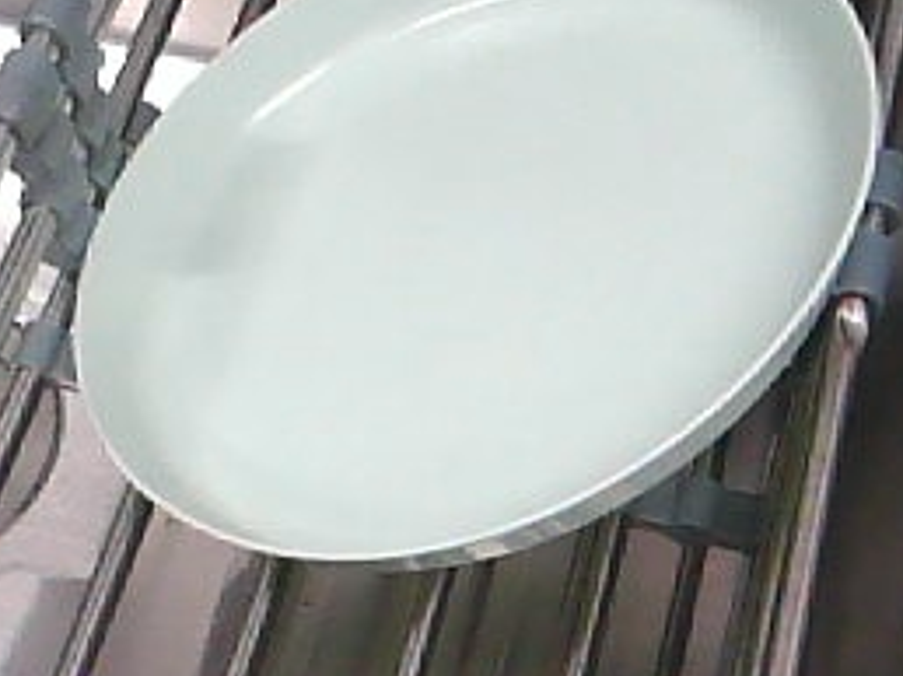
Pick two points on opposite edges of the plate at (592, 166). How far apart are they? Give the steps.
Actual span ≈ 17.2 cm
Endpoints: (116, 453), (851, 12)
Span in pixels = √((851 - 116)² + (453 - 12)²) = 857 px
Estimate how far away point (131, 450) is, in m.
0.361
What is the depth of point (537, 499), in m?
0.333
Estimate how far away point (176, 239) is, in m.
0.403
